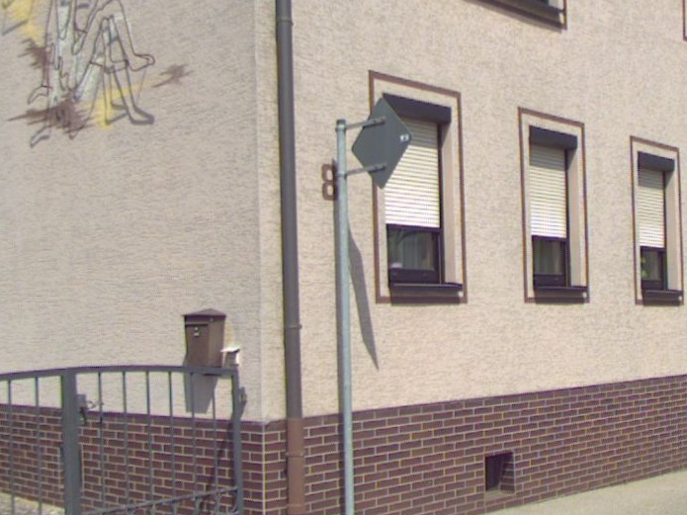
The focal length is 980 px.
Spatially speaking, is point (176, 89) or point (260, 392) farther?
point (176, 89)

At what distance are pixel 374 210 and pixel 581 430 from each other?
3.09m

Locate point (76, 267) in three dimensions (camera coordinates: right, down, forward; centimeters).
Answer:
(-212, 8, 796)

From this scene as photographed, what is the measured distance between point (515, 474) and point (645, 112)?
3968 millimetres

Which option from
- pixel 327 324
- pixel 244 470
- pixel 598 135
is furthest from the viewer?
pixel 598 135

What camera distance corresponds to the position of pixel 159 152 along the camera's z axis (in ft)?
23.4

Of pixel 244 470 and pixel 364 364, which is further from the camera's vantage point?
pixel 364 364

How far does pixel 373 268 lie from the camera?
6965 millimetres

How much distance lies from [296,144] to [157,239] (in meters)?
1.38

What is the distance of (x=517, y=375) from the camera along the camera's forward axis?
8.00m

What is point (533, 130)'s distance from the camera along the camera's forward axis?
27.8 feet

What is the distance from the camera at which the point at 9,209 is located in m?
8.84

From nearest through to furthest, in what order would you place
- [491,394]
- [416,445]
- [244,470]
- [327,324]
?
[244,470], [327,324], [416,445], [491,394]

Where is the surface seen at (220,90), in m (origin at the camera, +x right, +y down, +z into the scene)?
(-0.81, -1.06, 6.65)

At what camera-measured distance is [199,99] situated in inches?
269

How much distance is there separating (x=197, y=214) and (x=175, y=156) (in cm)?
49

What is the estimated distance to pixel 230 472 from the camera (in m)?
6.44

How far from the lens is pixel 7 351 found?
8779mm

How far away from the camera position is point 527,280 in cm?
822

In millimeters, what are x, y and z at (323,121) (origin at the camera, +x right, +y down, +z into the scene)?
(-126, -879, 6720)

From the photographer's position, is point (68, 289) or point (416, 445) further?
point (68, 289)

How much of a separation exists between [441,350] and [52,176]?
11.5 ft

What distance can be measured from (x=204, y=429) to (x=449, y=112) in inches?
118
